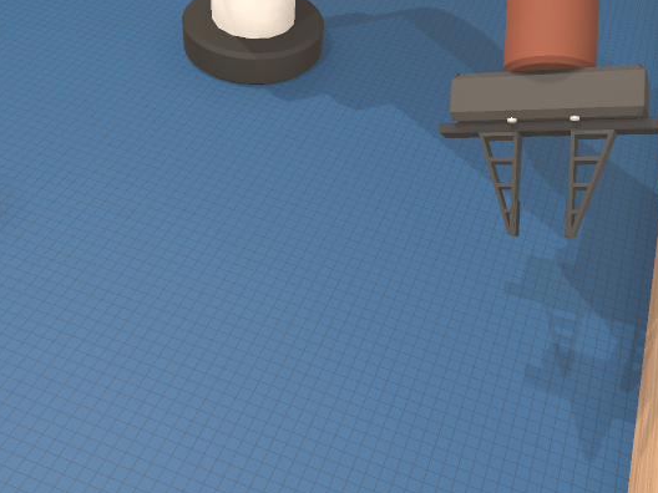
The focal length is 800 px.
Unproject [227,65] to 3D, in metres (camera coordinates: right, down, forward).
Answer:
(-0.095, -0.169, 0.740)

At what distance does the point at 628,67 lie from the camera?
0.409 m

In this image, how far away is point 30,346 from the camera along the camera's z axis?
0.537m

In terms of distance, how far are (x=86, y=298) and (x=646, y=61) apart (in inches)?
24.55

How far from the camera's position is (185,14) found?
77.1 cm

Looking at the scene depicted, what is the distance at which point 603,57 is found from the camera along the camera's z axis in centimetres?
83.7

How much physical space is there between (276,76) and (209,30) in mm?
77

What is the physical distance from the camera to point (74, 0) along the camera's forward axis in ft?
2.742

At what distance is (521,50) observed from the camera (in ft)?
1.396

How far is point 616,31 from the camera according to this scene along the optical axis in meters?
0.877

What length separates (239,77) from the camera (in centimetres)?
74.7

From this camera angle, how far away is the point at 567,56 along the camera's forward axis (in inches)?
16.36

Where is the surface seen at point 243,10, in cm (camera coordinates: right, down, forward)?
(-7.8, -21.7, 72.8)

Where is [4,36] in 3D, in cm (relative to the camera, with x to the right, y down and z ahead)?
(-31.7, -20.5, 78.1)
